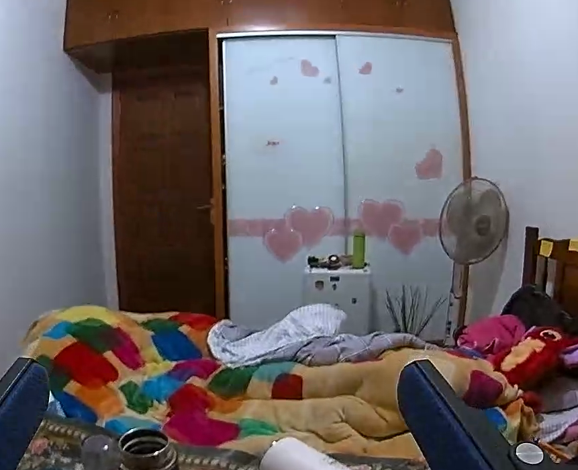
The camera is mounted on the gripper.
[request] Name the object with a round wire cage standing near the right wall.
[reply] an electric fan
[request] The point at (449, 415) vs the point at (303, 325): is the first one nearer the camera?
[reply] yes
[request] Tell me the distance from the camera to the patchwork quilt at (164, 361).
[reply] 1.17 meters
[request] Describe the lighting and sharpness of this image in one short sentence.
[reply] The room is evenly but somewhat dimly lit, and the image looks slightly soft and grainy.
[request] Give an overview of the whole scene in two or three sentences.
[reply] This is a bedroom with a rumpled, multicoloured quilt spread across a bed and a striped cloth lying on top of it. Behind the bed are a brown wooden door, a white sliding wardrobe decorated with pink hearts, a small white cabinet and a fan. Two dark gripper fingers show at the lower left and right, with a few cylindrical items along the bottom edge.
